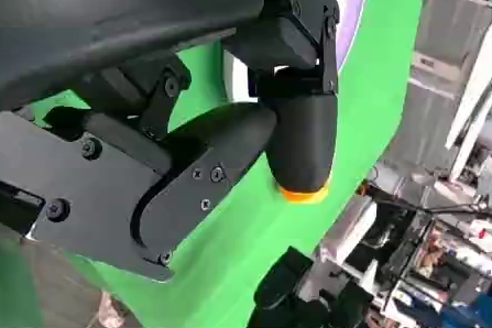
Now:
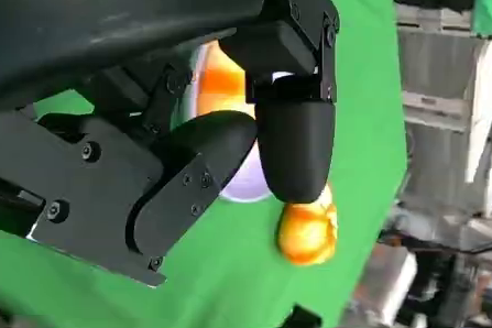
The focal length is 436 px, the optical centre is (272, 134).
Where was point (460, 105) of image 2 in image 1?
[457, 73]
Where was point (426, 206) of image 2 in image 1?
[397, 162]
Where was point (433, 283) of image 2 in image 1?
[387, 233]
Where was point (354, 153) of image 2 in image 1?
[360, 105]
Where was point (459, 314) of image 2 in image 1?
[404, 264]
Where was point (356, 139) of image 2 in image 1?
[364, 91]
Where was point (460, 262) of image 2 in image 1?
[417, 219]
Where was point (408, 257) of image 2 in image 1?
[371, 206]
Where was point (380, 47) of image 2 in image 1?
[407, 3]
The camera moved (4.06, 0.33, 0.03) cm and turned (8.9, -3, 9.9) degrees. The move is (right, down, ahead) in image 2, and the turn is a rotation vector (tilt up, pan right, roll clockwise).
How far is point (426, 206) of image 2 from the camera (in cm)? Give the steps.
Match in image 1: (397, 162)
Lens distortion: small
Corrected for the turn = (397, 162) rotated by (-8.9, 3, -9.9) degrees = (434, 207)
Parallax in x = 434 - 426 = 8 px, too small to triangulate
Depth ≈ 299.3 cm
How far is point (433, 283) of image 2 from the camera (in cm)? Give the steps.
Match in image 1: (387, 233)
Lens distortion: small
Corrected for the turn = (387, 233) rotated by (-8.9, 3, -9.9) degrees = (440, 284)
Parallax in x = 440 - 433 = 7 px, too small to triangulate
Depth ≈ 299.3 cm
